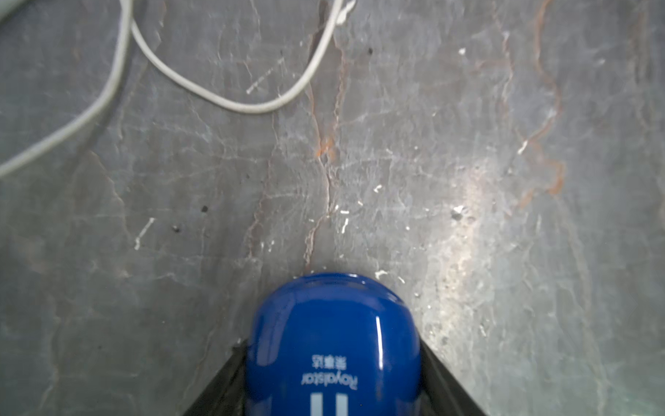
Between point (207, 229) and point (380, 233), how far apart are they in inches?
3.04

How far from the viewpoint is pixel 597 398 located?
0.096m

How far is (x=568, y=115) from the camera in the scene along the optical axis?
10.9 cm

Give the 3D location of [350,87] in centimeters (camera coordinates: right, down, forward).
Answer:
(0.9, -5.3, 11.5)

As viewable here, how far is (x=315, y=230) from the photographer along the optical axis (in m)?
0.109

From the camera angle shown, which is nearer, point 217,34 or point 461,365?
point 461,365

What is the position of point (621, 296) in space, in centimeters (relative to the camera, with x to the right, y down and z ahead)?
(11.8, 3.4, 10.0)

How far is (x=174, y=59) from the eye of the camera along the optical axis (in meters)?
0.121

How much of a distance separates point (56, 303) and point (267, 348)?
0.117 meters

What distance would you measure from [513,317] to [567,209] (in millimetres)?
49

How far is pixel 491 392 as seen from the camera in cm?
9.8

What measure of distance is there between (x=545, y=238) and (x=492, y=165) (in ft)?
0.116

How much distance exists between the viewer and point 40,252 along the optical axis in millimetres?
113

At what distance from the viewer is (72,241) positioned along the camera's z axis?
0.371 feet

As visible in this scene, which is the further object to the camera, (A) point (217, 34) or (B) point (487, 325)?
(A) point (217, 34)

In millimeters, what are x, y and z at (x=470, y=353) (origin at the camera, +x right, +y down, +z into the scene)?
(56, 56, 100)

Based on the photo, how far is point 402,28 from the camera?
0.118m

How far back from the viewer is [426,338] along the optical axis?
0.333 ft

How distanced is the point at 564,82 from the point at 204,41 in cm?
16.9

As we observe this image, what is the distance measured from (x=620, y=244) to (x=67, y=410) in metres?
0.244
